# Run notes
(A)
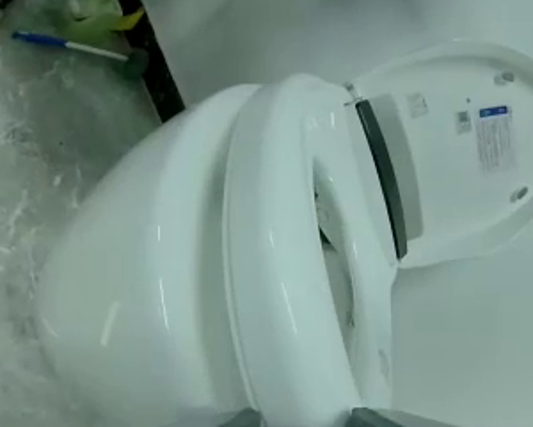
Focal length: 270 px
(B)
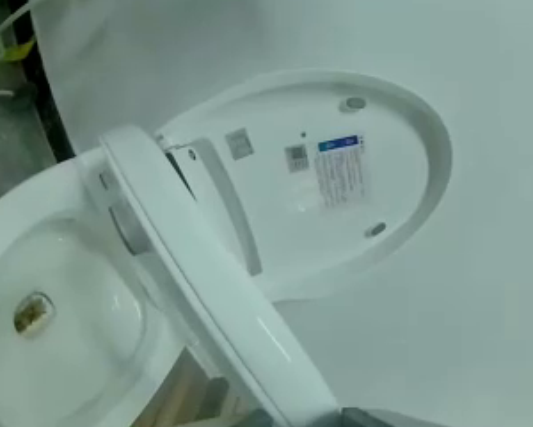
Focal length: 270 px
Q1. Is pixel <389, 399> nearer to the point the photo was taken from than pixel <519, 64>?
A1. No.

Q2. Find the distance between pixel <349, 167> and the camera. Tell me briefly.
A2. 53.9 cm or so.

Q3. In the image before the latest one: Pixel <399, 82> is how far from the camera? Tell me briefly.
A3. Maybe 46.7 cm.

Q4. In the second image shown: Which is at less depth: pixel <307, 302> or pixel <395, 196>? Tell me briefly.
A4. Pixel <395, 196> sits closer.

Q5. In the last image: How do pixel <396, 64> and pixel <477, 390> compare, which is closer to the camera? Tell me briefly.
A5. Pretty sure it's pixel <396, 64>.

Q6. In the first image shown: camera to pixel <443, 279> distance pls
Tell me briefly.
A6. 64.8 cm.

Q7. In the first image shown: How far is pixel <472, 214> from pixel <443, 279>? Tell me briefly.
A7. ~23.9 cm

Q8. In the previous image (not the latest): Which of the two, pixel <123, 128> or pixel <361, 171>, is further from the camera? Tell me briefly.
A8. I think pixel <123, 128>.

